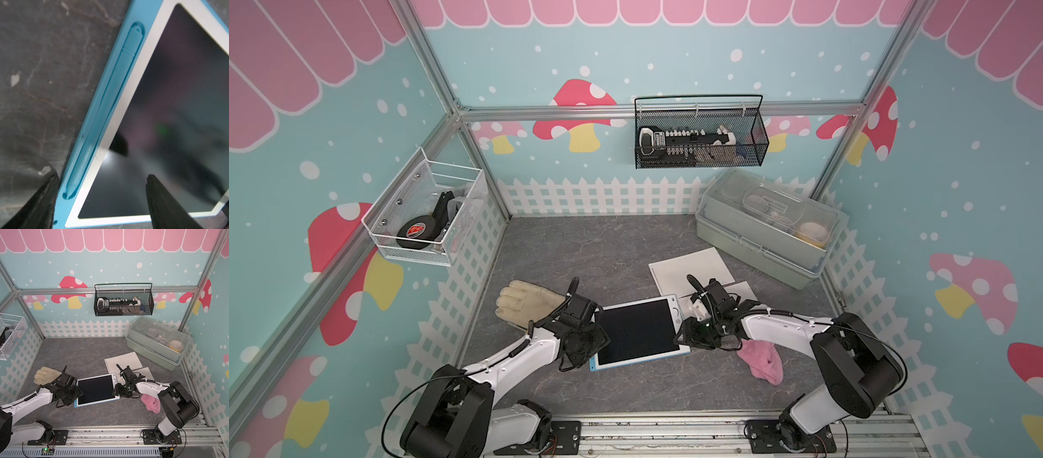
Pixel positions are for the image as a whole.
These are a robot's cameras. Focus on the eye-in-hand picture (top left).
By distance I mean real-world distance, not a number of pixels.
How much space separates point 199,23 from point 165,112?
60mm

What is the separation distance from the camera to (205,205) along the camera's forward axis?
0.210m

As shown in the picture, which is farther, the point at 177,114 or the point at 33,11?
the point at 177,114

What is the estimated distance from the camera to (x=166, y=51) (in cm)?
8.7

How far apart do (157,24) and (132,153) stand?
0.287ft

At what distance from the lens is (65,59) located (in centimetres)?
6.8

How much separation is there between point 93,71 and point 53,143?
0.051 m

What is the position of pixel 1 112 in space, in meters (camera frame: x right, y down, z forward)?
(-0.061, -0.001, 0.064)

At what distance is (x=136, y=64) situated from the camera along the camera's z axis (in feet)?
0.272

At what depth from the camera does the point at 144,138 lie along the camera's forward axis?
110mm

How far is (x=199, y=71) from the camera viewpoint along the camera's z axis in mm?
103

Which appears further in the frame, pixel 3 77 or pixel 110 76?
pixel 110 76

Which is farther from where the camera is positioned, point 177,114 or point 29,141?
point 177,114

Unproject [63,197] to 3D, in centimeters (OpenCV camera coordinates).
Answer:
(-4.0, 6.0, 9.7)

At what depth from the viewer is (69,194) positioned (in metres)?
0.099

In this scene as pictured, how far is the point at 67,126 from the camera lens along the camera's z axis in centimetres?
8.2

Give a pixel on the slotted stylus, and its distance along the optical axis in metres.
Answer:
(109,98), 0.085 metres

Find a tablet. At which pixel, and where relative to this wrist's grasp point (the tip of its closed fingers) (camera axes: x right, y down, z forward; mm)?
(195, 98), offset (75, -61, 16)

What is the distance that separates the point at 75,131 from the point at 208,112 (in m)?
0.118
